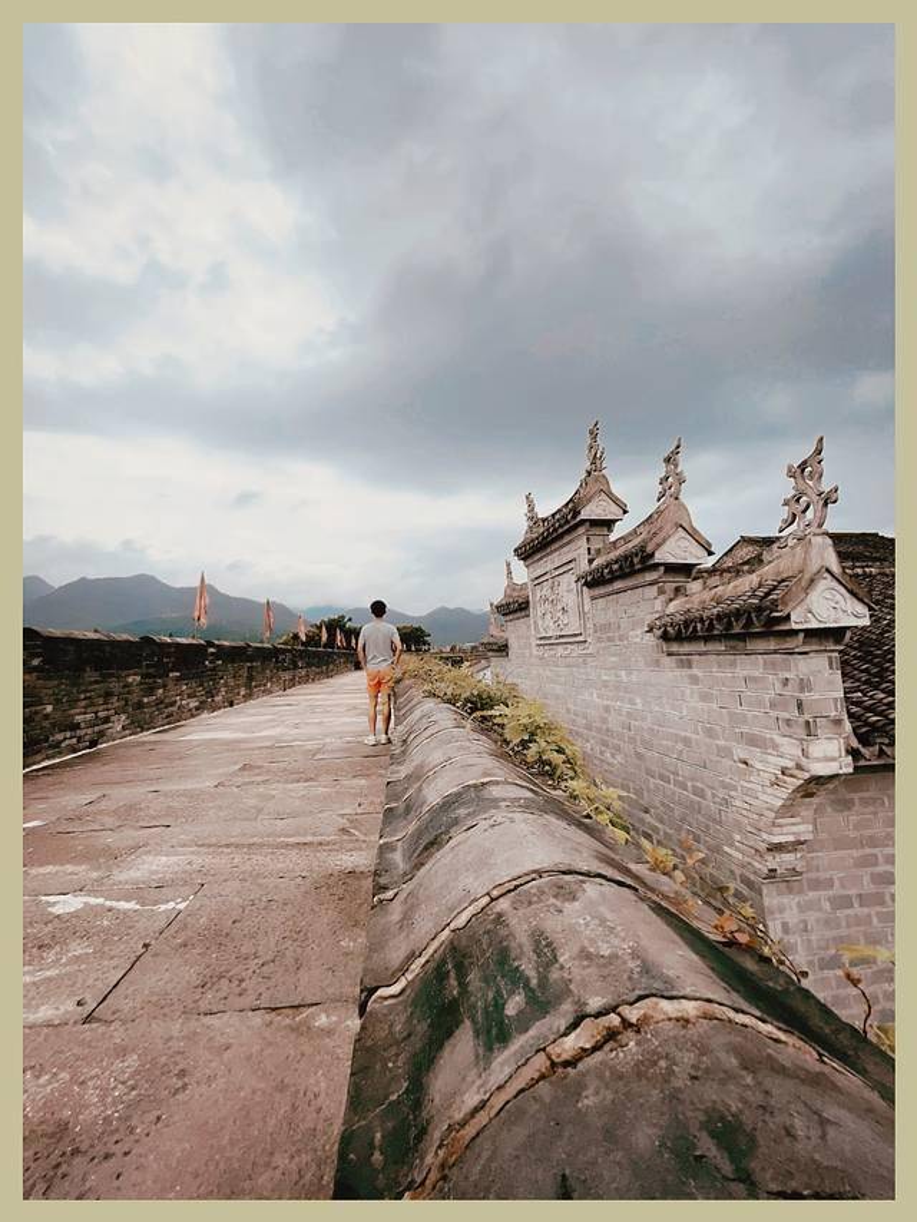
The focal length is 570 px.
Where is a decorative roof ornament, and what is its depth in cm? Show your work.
Location: (807, 497)
Endpoints: (794, 542), (820, 437)
Size in pixels = sqrt((820 - 794)^2 + (542 - 437)^2) = 108 px
Real size ≈ 65.0 cm
Distance = focal length * real size / size in pixels = 570 * 65.0 / 108 = 343.1 cm
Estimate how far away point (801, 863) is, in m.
3.554
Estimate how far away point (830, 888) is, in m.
3.612
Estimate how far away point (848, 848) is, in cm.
367.1
